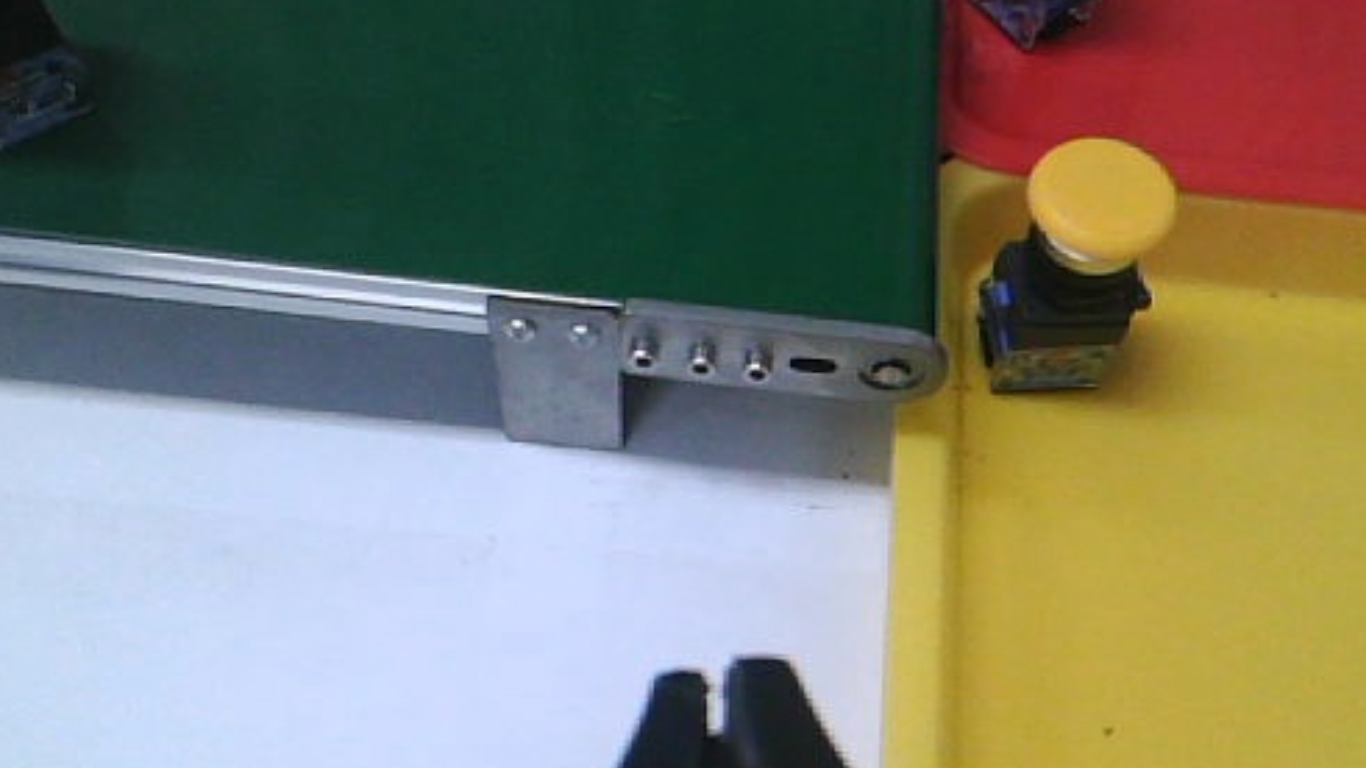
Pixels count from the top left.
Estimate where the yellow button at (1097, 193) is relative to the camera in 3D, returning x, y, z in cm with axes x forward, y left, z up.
(34.7, -9.7, 5.2)

